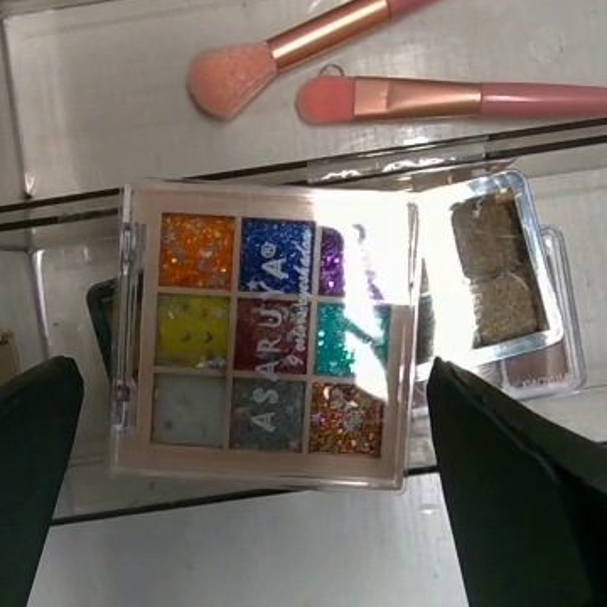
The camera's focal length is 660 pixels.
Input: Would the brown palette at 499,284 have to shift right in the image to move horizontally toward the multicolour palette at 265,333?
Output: No
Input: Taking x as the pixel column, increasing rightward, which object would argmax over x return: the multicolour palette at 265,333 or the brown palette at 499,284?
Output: The brown palette
